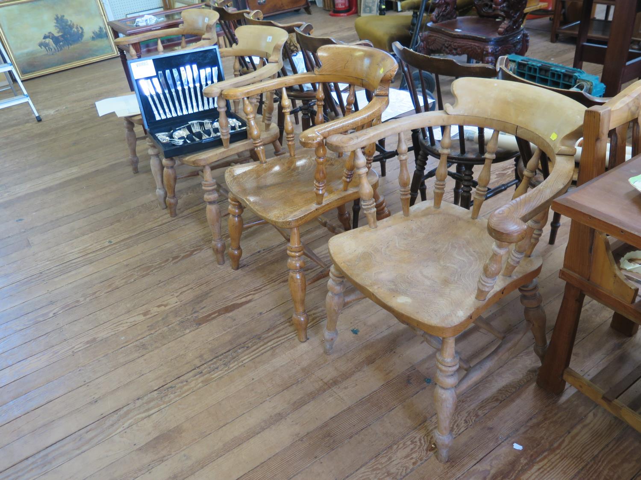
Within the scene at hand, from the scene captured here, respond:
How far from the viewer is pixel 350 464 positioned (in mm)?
1415

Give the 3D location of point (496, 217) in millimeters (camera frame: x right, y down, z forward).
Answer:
(353, -45, 1044)

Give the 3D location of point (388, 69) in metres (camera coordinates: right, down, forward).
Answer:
(0.20, -0.51, 1.56)

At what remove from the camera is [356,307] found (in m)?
1.94

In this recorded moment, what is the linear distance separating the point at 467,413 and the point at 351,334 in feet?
1.57

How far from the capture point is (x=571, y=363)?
1623 mm

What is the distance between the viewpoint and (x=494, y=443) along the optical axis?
1.43m

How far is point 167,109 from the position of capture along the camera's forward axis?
234cm

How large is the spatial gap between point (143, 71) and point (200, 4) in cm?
151

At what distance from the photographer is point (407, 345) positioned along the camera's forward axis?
1.75 meters

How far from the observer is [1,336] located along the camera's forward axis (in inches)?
77.7

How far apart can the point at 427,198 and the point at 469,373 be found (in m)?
1.26

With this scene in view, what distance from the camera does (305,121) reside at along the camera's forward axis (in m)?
2.79

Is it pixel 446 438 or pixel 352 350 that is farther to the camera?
pixel 352 350

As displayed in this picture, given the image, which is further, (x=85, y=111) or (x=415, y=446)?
(x=85, y=111)

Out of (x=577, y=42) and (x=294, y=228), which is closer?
(x=294, y=228)

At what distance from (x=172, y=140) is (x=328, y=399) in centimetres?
126

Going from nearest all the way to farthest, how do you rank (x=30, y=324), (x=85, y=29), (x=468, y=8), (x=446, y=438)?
(x=446, y=438), (x=30, y=324), (x=468, y=8), (x=85, y=29)

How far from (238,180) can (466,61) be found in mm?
2625

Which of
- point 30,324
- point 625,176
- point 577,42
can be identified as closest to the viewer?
point 625,176

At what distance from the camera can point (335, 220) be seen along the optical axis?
2.41 m

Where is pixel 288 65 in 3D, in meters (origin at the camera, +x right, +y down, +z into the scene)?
(-0.20, -1.08, 3.23)

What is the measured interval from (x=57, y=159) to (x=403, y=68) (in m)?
2.47
